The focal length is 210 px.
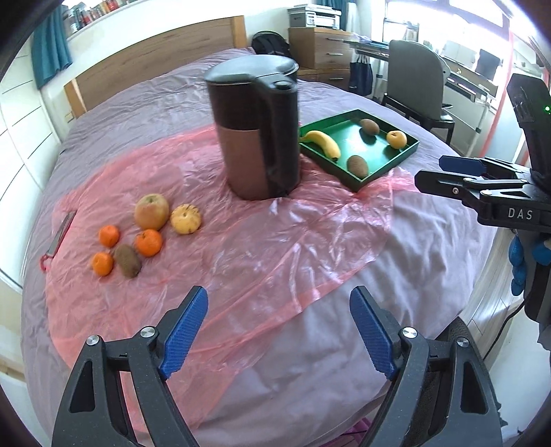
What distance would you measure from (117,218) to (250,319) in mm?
352

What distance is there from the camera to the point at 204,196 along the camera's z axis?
38.2 centimetres

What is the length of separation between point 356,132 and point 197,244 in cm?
48.4

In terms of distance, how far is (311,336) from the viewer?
0.757 ft

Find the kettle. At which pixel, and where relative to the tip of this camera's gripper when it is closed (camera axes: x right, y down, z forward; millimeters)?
(257, 131), offset (-26, -170, 129)

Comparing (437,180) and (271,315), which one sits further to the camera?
(271,315)

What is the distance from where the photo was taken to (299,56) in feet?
4.696

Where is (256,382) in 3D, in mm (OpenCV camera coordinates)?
(-23, 174, 200)

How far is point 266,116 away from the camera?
23.3 cm

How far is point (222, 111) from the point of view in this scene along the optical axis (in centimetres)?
24.1

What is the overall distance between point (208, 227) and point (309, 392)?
28.7 cm

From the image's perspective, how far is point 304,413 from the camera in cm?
17.4

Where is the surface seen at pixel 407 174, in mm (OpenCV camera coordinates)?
(255, -112, 344)

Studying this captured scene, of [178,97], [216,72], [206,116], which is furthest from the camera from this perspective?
[178,97]

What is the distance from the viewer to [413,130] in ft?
1.651

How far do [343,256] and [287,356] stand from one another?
0.154 meters

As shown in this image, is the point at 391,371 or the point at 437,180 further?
the point at 437,180

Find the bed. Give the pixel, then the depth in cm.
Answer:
[344,327], 23.5 cm

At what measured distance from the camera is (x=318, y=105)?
604 millimetres
